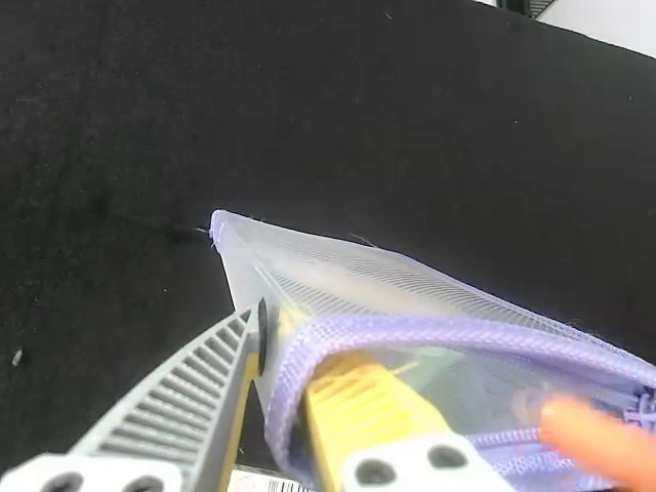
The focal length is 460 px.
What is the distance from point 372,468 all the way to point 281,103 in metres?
0.296

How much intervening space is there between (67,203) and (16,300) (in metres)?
0.062

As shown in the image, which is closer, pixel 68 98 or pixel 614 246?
pixel 68 98

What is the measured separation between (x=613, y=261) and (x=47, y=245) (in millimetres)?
401

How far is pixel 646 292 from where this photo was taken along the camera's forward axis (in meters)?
0.365

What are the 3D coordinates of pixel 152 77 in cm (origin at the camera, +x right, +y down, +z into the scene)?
(-11.0, -10.9, 31.6)

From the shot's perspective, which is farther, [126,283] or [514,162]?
[514,162]

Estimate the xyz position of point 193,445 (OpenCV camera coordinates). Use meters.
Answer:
(-0.021, 0.035, 0.080)

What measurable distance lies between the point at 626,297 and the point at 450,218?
0.505 feet

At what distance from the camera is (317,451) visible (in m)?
0.089

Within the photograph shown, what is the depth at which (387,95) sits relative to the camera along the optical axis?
35.8 centimetres

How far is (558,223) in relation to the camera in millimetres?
364

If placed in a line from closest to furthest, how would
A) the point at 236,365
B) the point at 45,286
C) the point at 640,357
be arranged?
the point at 236,365
the point at 45,286
the point at 640,357

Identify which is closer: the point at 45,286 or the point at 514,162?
the point at 45,286

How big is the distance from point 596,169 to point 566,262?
91mm

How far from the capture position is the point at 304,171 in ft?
1.068

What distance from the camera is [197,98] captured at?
0.319 meters

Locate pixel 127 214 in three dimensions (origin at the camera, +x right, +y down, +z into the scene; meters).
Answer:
(-0.116, -0.015, 0.289)

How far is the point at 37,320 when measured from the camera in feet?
0.861

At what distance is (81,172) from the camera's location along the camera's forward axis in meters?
0.288

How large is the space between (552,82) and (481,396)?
35.4 cm

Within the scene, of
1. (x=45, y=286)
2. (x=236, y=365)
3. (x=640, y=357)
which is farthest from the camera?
(x=640, y=357)

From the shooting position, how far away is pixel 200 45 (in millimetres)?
330
